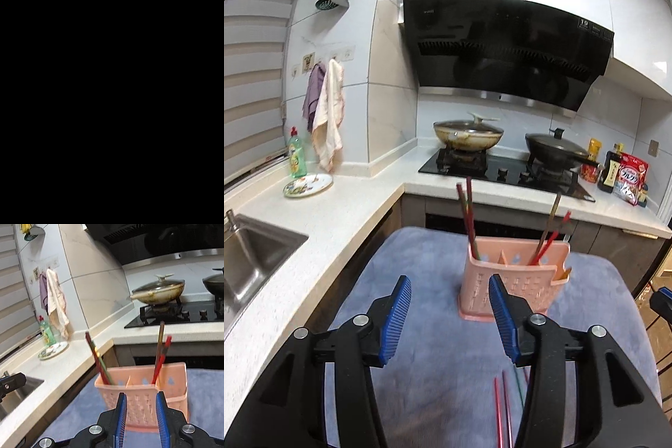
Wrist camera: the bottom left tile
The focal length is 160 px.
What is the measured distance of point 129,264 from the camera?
118.4 centimetres

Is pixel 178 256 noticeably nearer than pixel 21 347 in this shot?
Yes

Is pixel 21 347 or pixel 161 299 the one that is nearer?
pixel 161 299

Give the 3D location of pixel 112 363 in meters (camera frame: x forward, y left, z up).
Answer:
(0.873, -0.004, -0.146)

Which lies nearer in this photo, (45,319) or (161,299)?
(161,299)

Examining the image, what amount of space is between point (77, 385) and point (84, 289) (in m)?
0.537

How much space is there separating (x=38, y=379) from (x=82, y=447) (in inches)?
27.69

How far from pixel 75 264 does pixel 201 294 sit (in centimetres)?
86.1

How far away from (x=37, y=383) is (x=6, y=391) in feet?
1.732

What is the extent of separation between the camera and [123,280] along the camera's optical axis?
128.2 centimetres

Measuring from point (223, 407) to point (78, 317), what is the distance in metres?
0.825

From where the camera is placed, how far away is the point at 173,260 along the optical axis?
105.8 cm

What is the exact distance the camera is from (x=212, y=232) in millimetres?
726

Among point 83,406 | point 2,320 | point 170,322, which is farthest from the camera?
point 2,320

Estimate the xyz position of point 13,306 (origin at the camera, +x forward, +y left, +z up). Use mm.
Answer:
(997, 697, 221)

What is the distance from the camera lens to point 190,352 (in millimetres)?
674

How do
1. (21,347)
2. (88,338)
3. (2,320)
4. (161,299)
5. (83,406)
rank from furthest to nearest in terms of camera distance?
(21,347)
(2,320)
(161,299)
(83,406)
(88,338)

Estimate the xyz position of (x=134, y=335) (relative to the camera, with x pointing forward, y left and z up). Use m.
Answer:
(0.785, -0.106, 0.002)

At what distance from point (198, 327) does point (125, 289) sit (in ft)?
2.563

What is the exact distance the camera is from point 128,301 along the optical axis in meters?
1.324

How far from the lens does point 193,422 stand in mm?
313

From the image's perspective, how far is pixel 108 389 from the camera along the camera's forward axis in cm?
32.3

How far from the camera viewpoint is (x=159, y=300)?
863 mm
